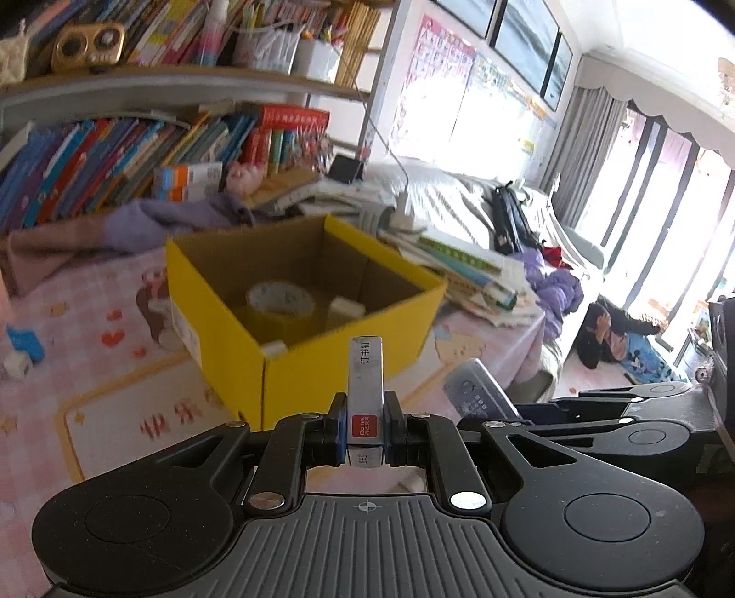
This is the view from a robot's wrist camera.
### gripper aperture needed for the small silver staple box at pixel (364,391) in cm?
1.3

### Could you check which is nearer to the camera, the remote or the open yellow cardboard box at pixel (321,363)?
remote

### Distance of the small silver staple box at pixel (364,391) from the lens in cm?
12.7

